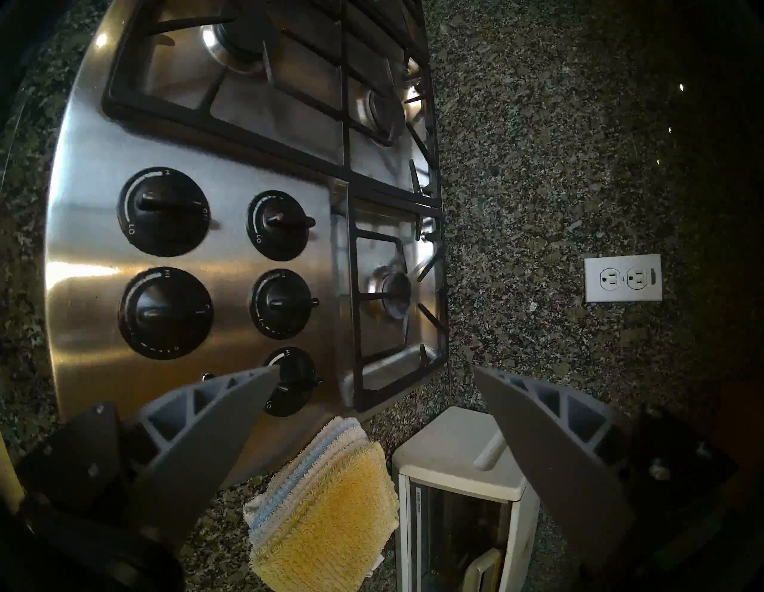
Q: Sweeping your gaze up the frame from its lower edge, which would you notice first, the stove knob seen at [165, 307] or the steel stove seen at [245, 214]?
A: The stove knob
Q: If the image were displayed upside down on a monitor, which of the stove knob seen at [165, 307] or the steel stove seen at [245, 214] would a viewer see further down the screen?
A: The steel stove
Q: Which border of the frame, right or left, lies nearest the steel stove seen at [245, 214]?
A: Left
